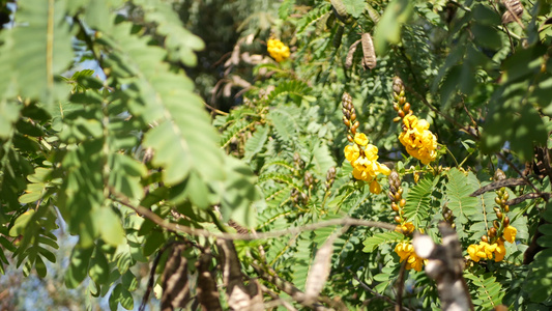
Need the yellow flower cluster at [366, 162]'s length.
[A] 0.2 ft
[B] 0.4 ft
=> [B]
Between the dried seed pod at [368, 52] and the yellow flower cluster at [366, 162], what's the distance?
[A] 1.8 ft
[B] 1.2 ft
[C] 0.8 ft
[D] 0.6 ft
=> [C]
nearer the camera? the yellow flower cluster at [366, 162] or the brown branch at [245, 236]
[A] the yellow flower cluster
[B] the brown branch
=> [B]
